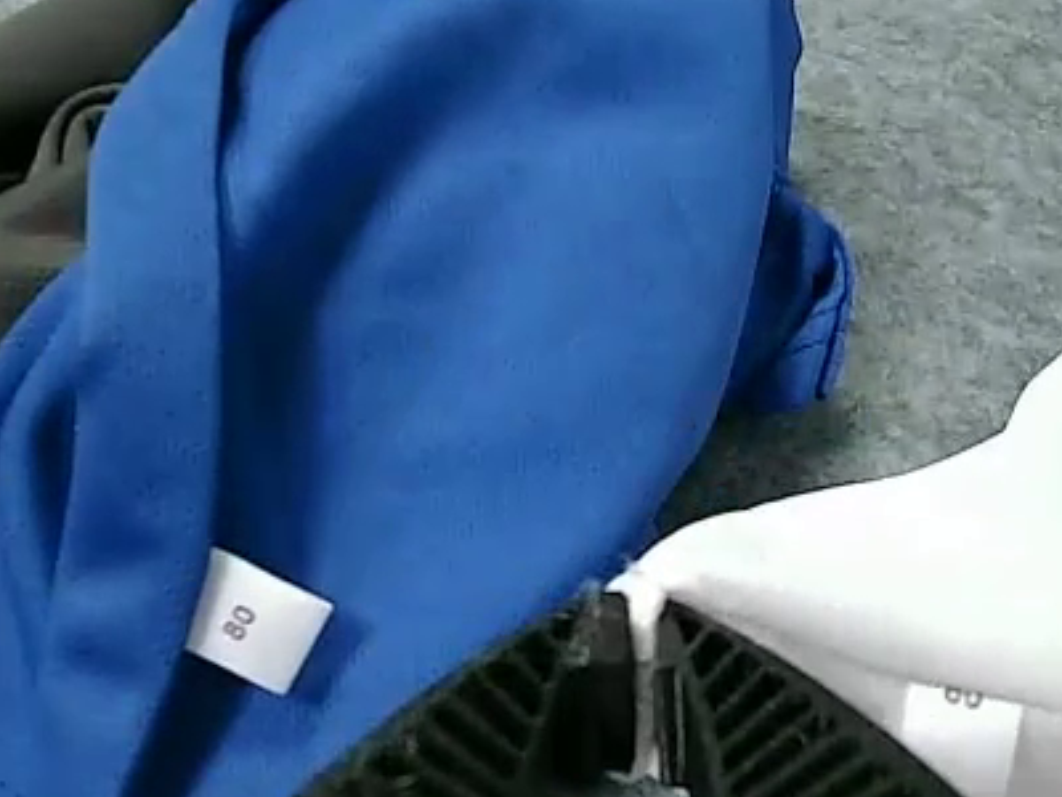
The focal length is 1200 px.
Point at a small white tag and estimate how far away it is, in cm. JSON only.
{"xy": [258, 620], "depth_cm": 16.8}
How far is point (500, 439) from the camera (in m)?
0.18
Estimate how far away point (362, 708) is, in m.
0.17
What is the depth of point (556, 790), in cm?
11.4
